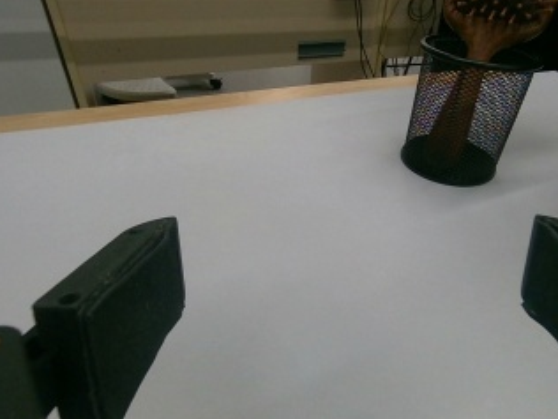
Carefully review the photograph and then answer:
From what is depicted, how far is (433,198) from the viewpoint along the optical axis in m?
0.287

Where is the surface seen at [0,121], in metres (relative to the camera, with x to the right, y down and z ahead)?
(-0.289, -0.092, 0.424)

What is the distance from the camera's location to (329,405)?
0.532 ft

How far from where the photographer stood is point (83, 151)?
0.338 meters

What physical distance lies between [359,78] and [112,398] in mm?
1732

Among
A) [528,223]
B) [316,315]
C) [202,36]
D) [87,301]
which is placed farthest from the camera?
[202,36]

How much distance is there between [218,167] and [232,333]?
0.537ft

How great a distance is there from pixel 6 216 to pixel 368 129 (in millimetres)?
307

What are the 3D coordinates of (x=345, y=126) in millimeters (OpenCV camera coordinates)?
(69, -86, 391)

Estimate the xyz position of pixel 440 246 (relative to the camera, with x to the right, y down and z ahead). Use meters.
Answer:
(0.106, 0.024, 0.244)

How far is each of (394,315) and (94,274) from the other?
166mm

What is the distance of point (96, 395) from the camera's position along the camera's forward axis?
0.207 ft

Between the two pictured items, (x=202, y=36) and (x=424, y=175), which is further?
(x=202, y=36)

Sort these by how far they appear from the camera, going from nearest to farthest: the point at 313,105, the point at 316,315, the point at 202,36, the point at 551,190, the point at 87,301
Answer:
the point at 87,301
the point at 316,315
the point at 551,190
the point at 313,105
the point at 202,36

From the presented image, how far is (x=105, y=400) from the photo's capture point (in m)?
0.065

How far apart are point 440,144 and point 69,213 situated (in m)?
0.274

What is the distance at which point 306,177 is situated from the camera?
31.0 cm

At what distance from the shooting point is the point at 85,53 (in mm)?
1260

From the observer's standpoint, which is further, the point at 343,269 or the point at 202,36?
the point at 202,36

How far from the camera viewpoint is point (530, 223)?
264 mm

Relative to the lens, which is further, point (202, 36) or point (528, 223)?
point (202, 36)

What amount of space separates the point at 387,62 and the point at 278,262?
1643 mm

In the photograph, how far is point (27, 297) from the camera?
8.30 inches
